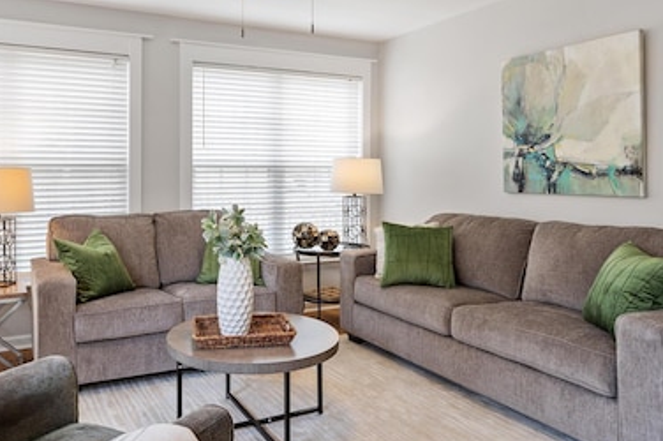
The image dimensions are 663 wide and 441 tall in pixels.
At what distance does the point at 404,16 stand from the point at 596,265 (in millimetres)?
2376

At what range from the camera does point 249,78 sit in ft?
15.7

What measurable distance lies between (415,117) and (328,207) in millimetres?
1124

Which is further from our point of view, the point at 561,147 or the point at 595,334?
the point at 561,147

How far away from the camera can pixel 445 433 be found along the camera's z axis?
115 inches

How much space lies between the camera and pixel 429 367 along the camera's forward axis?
3.56 meters

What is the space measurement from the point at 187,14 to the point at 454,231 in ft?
8.47

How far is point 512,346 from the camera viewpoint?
3004mm

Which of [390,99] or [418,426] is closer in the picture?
[418,426]

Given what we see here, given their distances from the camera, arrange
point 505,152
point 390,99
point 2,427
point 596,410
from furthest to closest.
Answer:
point 390,99
point 505,152
point 596,410
point 2,427

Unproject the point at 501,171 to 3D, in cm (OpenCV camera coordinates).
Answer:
(120, -36, 430)

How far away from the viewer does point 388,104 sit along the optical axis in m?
5.37

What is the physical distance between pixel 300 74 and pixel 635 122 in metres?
2.65

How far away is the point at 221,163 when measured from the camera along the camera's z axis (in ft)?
15.5

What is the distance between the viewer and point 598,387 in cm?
264

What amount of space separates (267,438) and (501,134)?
2680 millimetres

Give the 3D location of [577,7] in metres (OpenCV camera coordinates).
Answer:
(1.53, -1.34, 3.70)

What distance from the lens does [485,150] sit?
4.41 m

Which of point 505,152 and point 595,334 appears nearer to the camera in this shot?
point 595,334

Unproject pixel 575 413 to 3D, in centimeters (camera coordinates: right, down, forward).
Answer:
(105, 83, 277)

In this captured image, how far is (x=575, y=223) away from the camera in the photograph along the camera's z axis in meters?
3.79

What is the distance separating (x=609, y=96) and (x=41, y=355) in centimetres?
353

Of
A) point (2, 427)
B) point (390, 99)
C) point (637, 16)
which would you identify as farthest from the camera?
point (390, 99)
